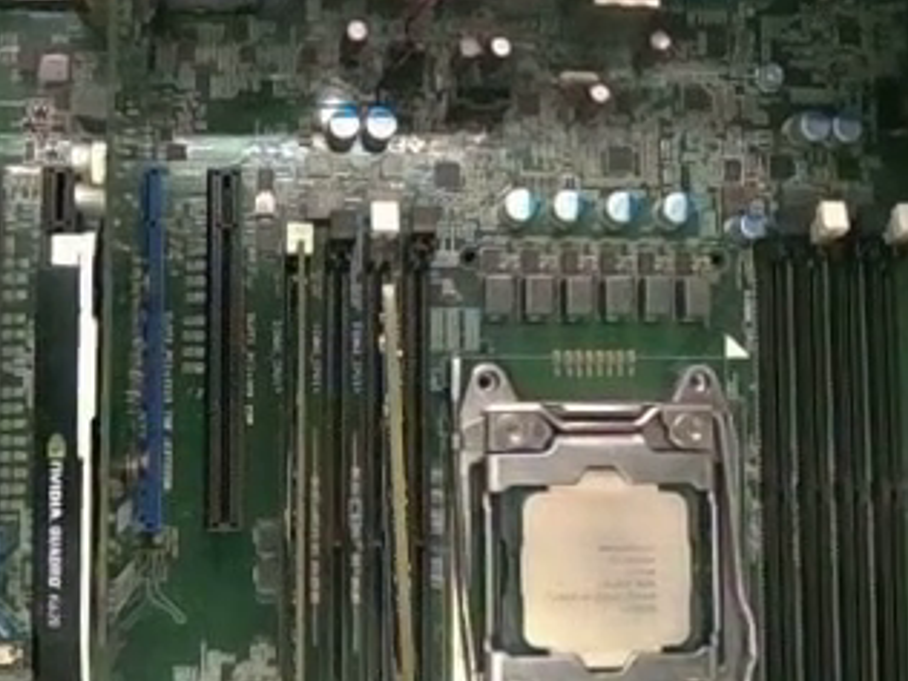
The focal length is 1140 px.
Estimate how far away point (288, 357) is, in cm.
28.9
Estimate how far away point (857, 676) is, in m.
0.291
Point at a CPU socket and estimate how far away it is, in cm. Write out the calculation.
Position in the image: (604, 616)
Endpoints: (455, 562), (742, 566)
Apparent size = √((742 - 455)² + (566 - 562)²) = 287 px
Actual size ≈ 7.4 cm
Depth = focal length × actual size / apparent size = 1140 × 7.4 / 287 = 29.4 cm
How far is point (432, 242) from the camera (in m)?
0.283
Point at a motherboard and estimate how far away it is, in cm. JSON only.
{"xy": [188, 389], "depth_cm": 28.7}
